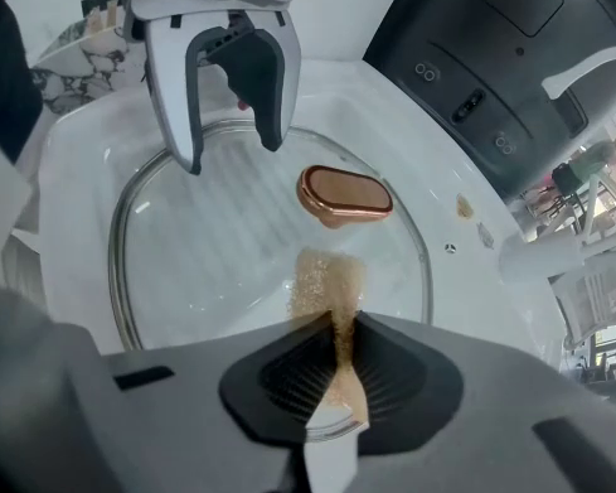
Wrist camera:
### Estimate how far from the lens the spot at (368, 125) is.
233 mm

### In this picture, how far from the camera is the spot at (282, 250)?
177 mm

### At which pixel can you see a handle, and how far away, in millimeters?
(347, 193), 115 mm

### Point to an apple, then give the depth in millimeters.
not in the image

